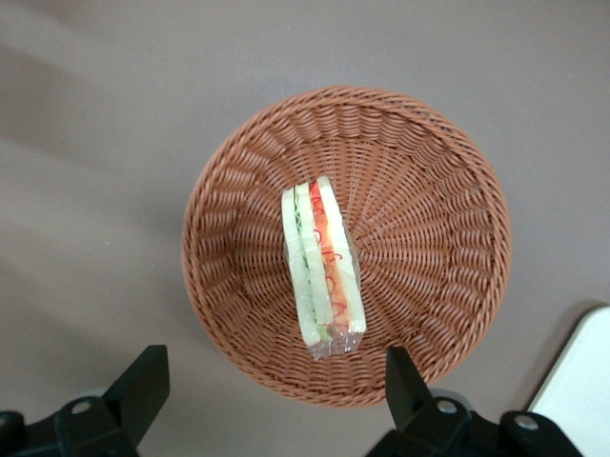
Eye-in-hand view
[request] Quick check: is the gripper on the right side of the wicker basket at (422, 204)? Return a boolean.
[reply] false
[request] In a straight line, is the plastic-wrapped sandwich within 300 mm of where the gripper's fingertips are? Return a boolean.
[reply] true
